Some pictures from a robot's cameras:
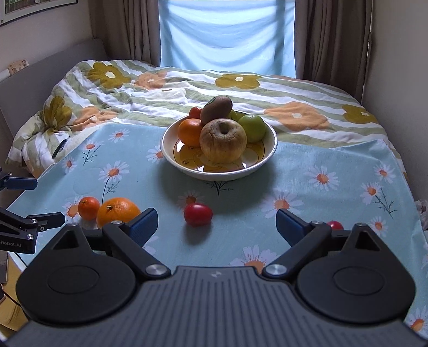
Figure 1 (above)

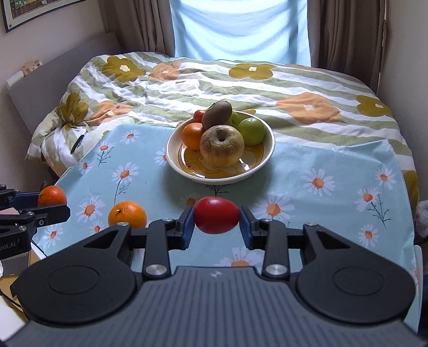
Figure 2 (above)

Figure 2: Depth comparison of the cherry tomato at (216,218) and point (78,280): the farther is the cherry tomato at (216,218).
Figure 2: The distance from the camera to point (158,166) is 0.383 m.
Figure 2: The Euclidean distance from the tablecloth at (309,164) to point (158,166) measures 0.284 m.
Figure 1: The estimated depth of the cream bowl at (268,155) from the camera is 0.294 m.
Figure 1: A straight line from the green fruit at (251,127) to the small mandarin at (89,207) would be 0.290 m long.
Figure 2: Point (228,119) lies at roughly 0.349 m from the camera.
